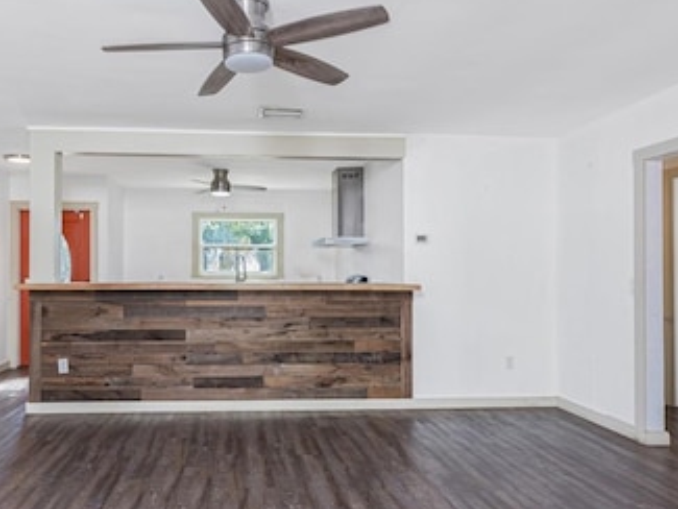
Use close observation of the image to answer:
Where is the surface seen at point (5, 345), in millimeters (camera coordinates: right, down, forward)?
(-3985, 1081, 6180)

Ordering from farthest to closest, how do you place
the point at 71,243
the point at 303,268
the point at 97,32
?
the point at 303,268 → the point at 71,243 → the point at 97,32

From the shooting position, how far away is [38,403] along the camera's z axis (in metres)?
4.47

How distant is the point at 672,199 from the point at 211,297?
13.7 feet

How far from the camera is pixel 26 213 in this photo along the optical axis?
6545 mm

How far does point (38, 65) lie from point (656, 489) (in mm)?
4294

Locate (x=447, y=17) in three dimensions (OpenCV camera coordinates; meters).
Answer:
(0.49, -1.12, 2.71)

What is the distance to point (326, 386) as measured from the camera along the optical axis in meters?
4.97

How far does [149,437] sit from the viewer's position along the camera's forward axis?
13.1ft

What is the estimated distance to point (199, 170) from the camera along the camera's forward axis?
21.0 feet

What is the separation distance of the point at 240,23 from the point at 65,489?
8.56 feet

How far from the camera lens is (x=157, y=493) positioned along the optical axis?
116 inches

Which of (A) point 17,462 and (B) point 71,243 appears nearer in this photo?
(A) point 17,462

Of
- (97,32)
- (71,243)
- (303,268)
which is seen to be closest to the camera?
(97,32)

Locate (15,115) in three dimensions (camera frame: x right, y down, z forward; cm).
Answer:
(-258, -110, 412)

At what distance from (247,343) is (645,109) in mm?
3534

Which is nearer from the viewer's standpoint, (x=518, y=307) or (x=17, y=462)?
(x=17, y=462)

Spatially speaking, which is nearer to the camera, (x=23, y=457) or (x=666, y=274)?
(x=23, y=457)

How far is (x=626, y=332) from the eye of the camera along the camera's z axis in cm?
449

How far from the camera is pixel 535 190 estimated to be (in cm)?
541

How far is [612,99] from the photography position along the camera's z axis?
167 inches

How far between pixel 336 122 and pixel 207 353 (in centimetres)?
227

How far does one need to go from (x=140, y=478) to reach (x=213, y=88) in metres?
2.25
